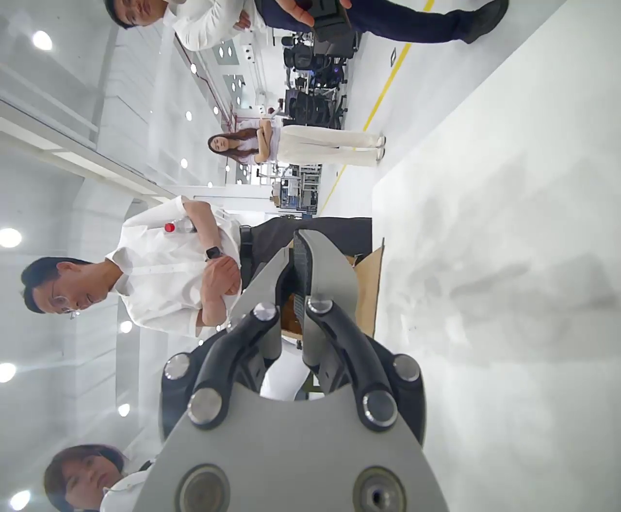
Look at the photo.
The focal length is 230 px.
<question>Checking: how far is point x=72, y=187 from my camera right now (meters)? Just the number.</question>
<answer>3.653</answer>
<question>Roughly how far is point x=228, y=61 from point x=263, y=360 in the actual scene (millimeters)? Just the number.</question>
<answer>7530</answer>
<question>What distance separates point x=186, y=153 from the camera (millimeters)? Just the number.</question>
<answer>5391</answer>
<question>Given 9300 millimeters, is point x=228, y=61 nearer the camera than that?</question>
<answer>Yes</answer>
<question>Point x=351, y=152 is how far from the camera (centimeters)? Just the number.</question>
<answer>210.6</answer>
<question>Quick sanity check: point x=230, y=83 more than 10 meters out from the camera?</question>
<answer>No</answer>
